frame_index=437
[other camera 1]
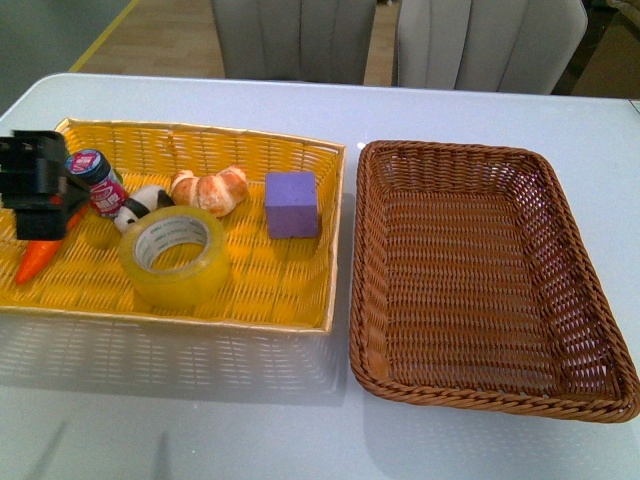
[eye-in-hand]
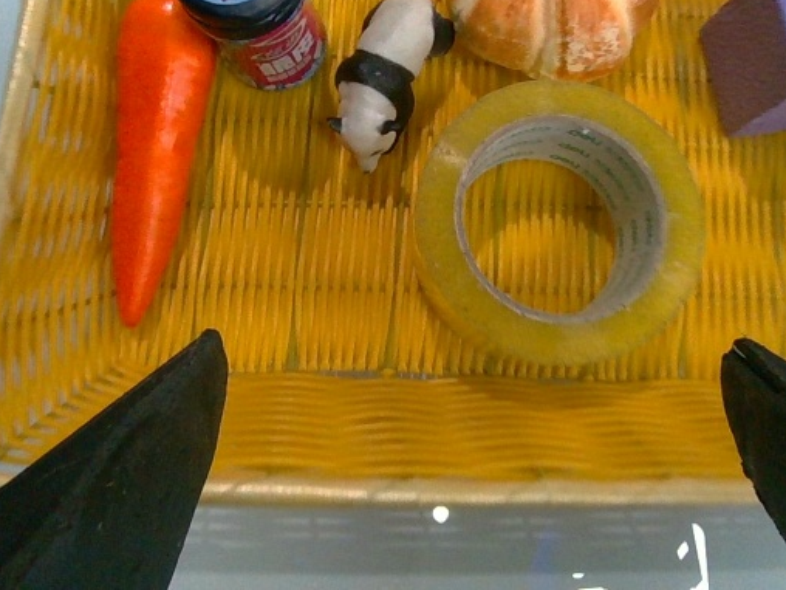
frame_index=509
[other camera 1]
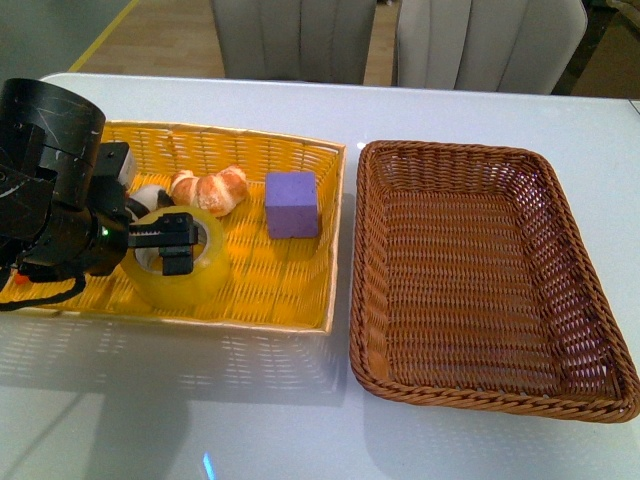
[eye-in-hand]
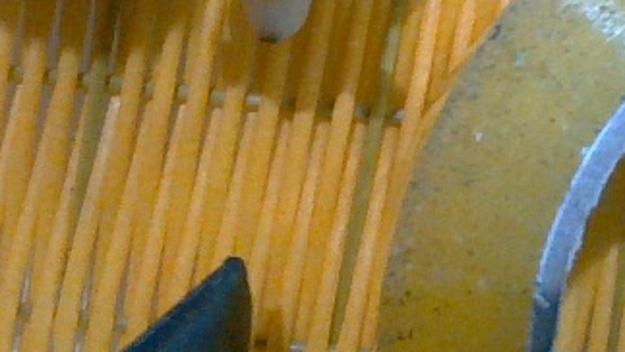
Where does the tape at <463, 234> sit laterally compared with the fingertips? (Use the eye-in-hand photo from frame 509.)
left 0.005 meters
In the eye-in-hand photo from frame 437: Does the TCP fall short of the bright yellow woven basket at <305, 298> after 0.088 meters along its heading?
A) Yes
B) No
A)
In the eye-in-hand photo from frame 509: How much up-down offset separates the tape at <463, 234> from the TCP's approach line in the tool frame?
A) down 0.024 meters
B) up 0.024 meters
B)
